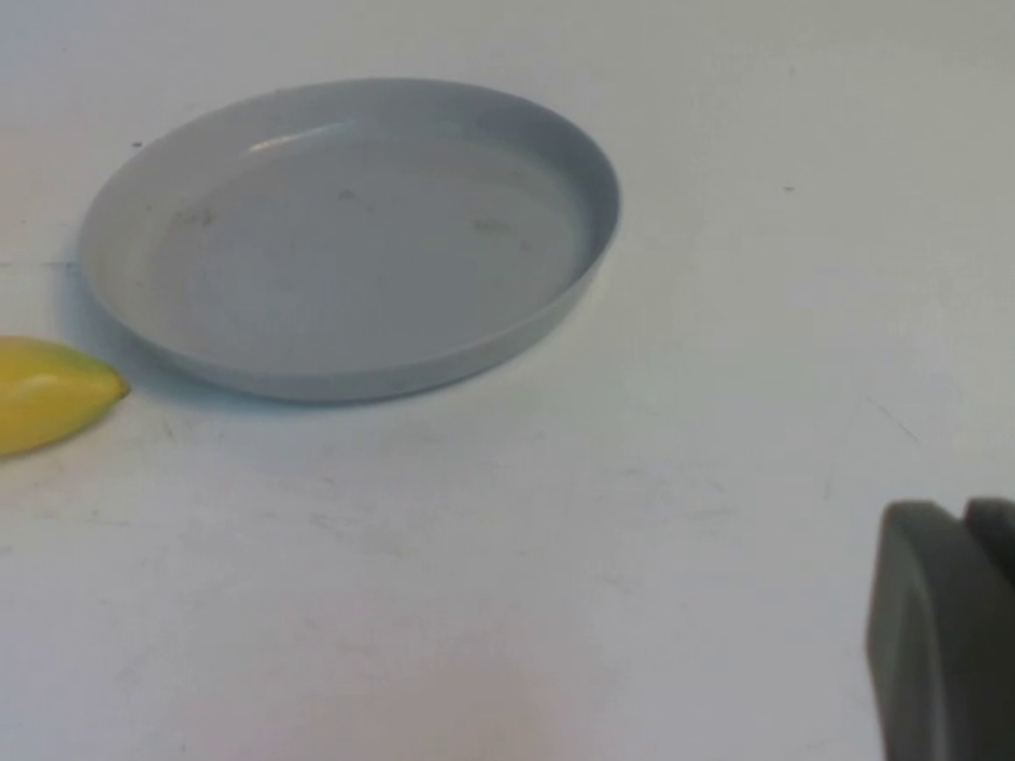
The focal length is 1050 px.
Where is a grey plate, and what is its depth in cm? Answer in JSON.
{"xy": [353, 239], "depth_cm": 38.1}
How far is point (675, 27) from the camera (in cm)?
51.5
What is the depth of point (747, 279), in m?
0.364
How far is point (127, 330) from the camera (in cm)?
32.5
